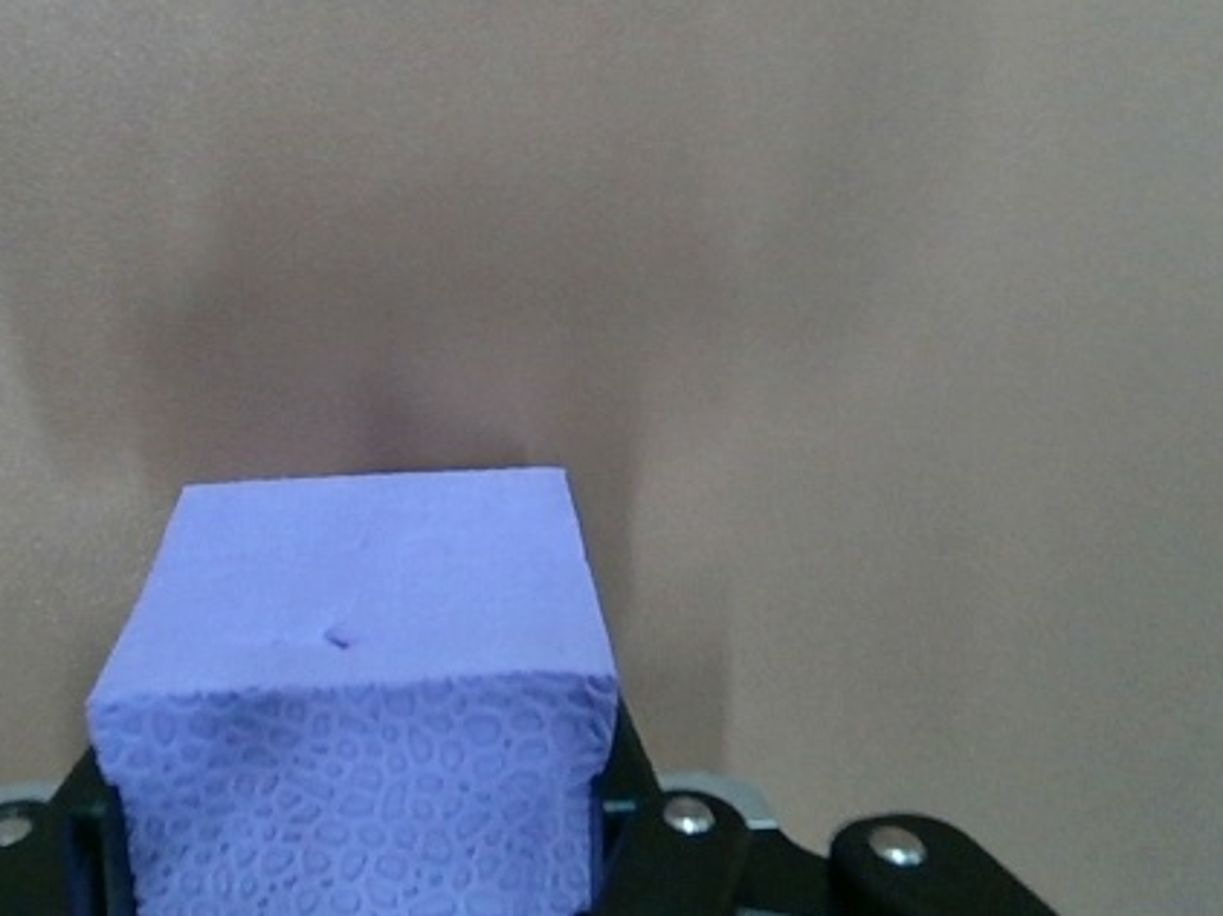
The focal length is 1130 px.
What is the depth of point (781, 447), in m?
0.18
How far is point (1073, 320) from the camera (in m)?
0.18
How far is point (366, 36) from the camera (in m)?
0.16
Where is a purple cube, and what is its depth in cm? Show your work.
Position in the image: (357, 691)
Edge pixels: (91, 731), (612, 731)
Size in pixels = 612 - 91 = 521 px
Real size ≈ 5.5 cm
Distance = focal length * real size / size in pixels = 1130 * 5.5 / 521 = 11.9 cm
